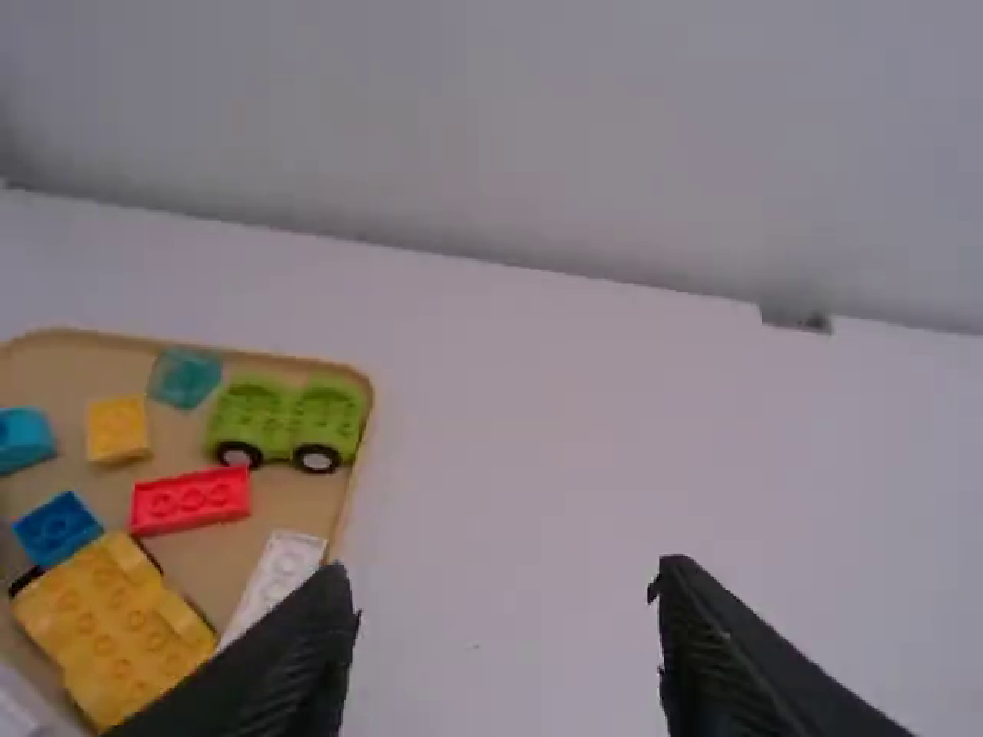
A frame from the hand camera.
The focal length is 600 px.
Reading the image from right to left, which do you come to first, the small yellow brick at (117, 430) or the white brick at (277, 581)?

the white brick

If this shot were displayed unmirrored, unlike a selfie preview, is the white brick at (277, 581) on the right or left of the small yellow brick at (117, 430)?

right

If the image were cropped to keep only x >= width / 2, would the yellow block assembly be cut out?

yes

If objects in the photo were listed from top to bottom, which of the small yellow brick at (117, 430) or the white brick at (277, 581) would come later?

the white brick

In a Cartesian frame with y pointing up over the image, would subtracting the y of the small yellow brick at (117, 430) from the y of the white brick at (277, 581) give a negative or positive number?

negative

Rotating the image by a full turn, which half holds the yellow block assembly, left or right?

left

